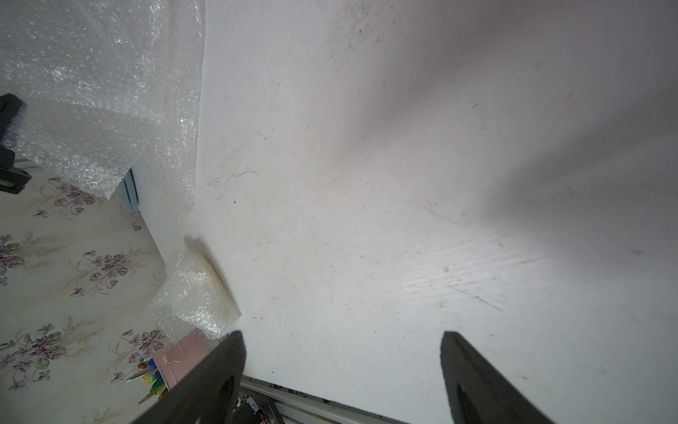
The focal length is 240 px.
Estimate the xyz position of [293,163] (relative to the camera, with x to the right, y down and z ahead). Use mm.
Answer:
(-39, -39, 206)

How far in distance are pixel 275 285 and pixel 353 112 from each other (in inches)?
8.64

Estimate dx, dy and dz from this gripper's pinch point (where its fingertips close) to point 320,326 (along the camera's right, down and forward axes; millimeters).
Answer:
(-21, 67, 165)

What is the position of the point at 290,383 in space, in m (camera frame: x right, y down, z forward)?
(-0.075, 0.245, 0.363)

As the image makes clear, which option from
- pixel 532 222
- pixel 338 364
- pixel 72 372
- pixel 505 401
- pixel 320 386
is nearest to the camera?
pixel 505 401

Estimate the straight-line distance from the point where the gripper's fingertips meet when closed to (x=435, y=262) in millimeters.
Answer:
87

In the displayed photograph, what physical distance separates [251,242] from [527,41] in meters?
0.294

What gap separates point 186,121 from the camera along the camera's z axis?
0.310 m

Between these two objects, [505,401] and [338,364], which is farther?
[338,364]

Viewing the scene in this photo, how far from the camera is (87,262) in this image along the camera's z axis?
2.134 feet

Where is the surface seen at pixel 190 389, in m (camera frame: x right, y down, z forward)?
(-0.042, 0.047, 0.067)

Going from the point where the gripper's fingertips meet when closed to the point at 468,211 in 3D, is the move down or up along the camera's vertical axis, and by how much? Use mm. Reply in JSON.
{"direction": "up", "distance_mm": 50}

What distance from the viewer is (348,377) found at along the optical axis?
258mm

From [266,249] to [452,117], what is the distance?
23.3 centimetres

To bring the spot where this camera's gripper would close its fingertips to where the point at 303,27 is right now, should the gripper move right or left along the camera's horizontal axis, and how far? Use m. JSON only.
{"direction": "left", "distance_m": 0.025}

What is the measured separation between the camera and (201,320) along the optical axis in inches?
15.17

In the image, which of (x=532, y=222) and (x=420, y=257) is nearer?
(x=532, y=222)

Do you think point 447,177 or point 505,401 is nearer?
point 505,401

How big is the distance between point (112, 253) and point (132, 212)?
0.123m

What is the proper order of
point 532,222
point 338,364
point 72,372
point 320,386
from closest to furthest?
point 532,222
point 338,364
point 320,386
point 72,372

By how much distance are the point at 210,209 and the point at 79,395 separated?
0.639 metres

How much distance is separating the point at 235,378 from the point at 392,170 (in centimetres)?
12.7

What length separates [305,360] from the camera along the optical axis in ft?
1.011

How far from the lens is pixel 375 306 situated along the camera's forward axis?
0.652 ft

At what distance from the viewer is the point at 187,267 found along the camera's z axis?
39.2 cm

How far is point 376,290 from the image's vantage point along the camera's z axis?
19.2 centimetres

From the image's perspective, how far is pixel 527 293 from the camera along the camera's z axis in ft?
0.413
